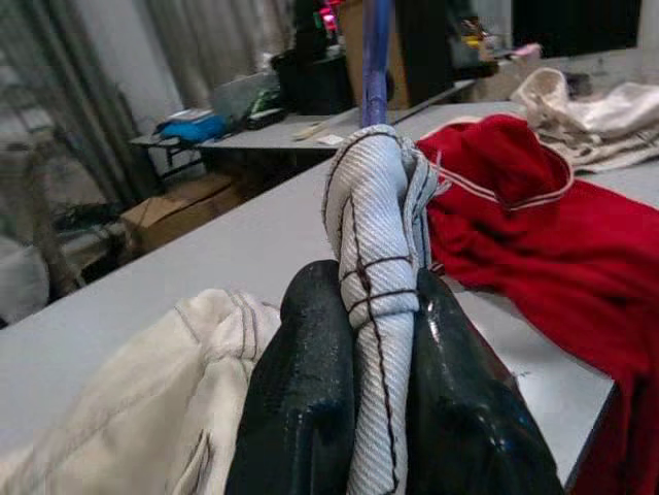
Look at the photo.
Q: From the viewpoint of this shot, is pixel (596, 410) under 0.4 metres away?
A: Yes
Q: Depth to pixel (335, 345), please.
A: About 0.062 metres
Q: Pixel (596, 410) and pixel (335, 345): distance?
A: About 0.318 metres
Q: Measure how far pixel (457, 283) and pixel (628, 278) are from each other.
A: About 0.156 metres
